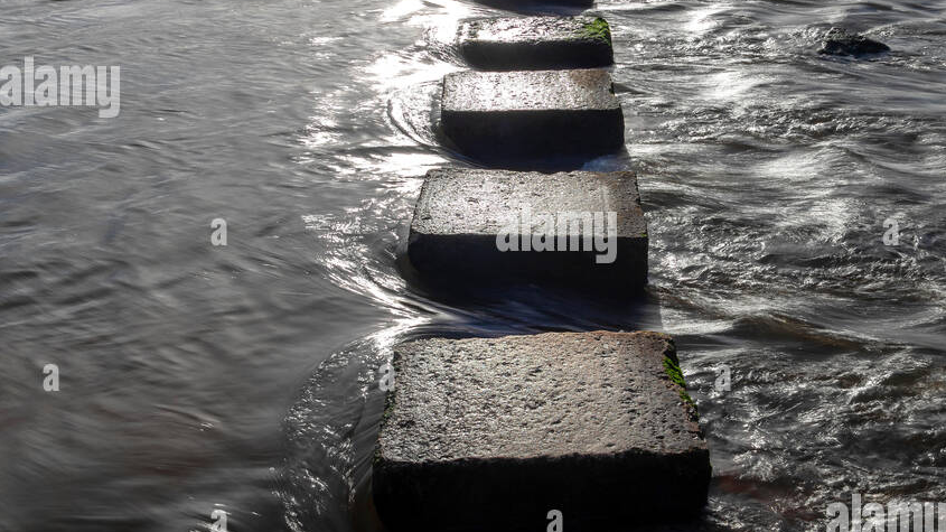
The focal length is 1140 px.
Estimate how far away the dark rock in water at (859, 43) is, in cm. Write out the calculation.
Opposite edges: (823, 43), (890, 49)
True size ≈ 36.0 cm
Apparent size = √((890 − 823)² + (49 − 43)²) = 67 px
Distance = focal length × true size / apparent size = 1140 × 36.0 / 67 = 612.5 cm
